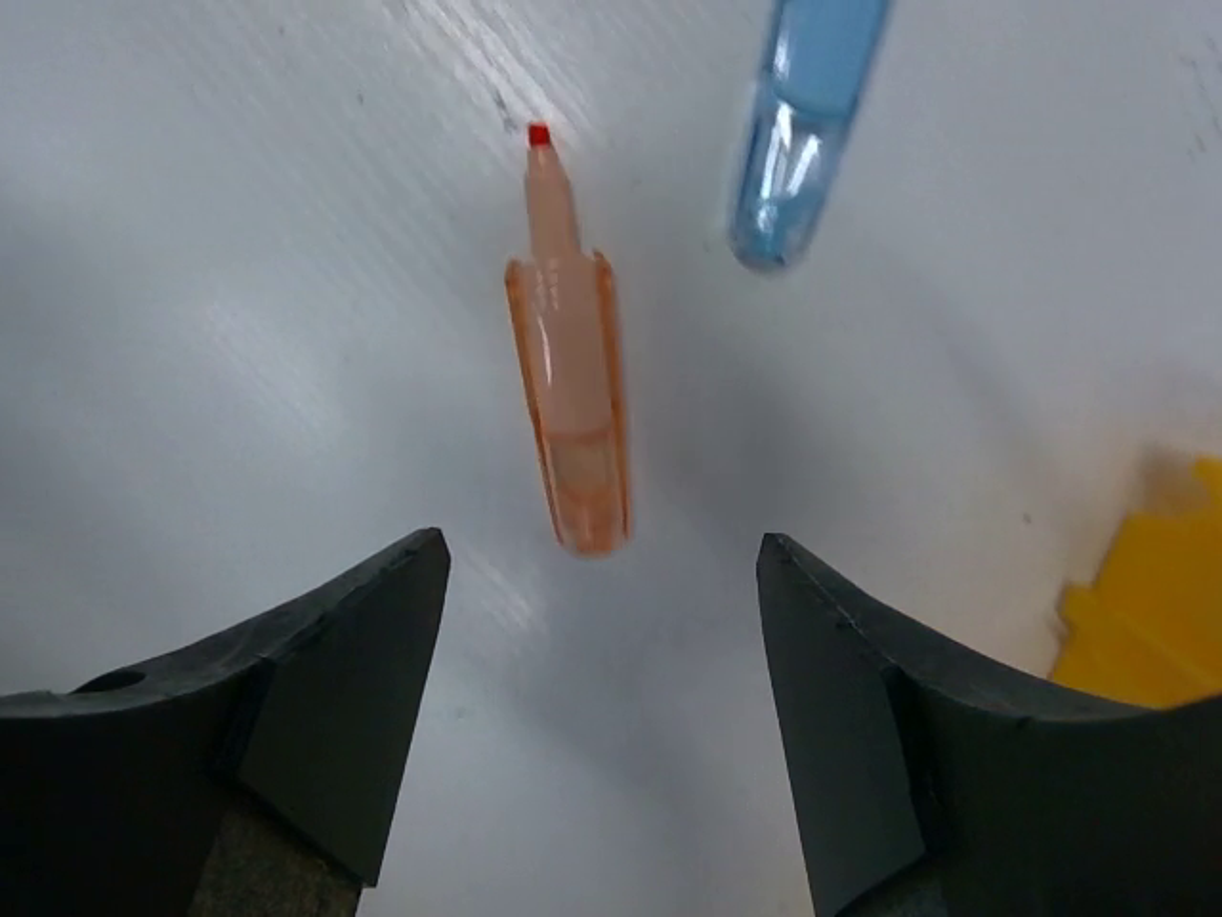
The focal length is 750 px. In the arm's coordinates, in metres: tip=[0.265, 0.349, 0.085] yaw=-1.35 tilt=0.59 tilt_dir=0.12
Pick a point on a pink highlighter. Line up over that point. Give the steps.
Pink highlighter: at (562, 291)
Spot straight below the gripper: (592, 463)
Error right in the picture ≈ -0.007 m
Error up in the picture ≈ 0.047 m
Picture right, in the arm's axes = (cos(yaw), sin(yaw)) = (cos(-1.35), sin(-1.35)) = (0.219, -0.976)
Picture up, in the arm's axes = (-sin(yaw), cos(yaw)) = (0.976, 0.219)
Move = error right × picture right + error up × picture up = -0.007 × (0.219, -0.976) + 0.047 × (0.976, 0.219) = (0.044, 0.017) m
New position = tip + move = (0.265, 0.349) + (0.044, 0.017) = (0.309, 0.366) m
Distance to move = √(0.044² + 0.017²) = 0.047 m
Lined up before moving (within 0.02 m)? 0.047 ≥ 0.02, so no
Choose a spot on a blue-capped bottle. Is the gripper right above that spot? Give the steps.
Blue-capped bottle: at (821, 39)
Spot straight below the gripper: (592, 463)
Error right in the picture ≈ 0.053 m
Error up in the picture ≈ 0.104 m
Picture right, in the arm's axes = (cos(yaw), sin(yaw)) = (cos(-1.35), sin(-1.35)) = (0.219, -0.976)
Picture up, in the arm's axes = (-sin(yaw), cos(yaw)) = (0.976, 0.219)
Move = error right × picture right + error up × picture up = 0.053 × (0.219, -0.976) + 0.104 × (0.976, 0.219) = (0.113, -0.029) m
New position = tip + move = (0.265, 0.349) + (0.113, -0.029) = (0.378, 0.320) m
Distance to move = √(0.113² + (-0.029)²) = 0.117 m
Lined up (within 0.02 m)? 0.117 ≥ 0.02, so no
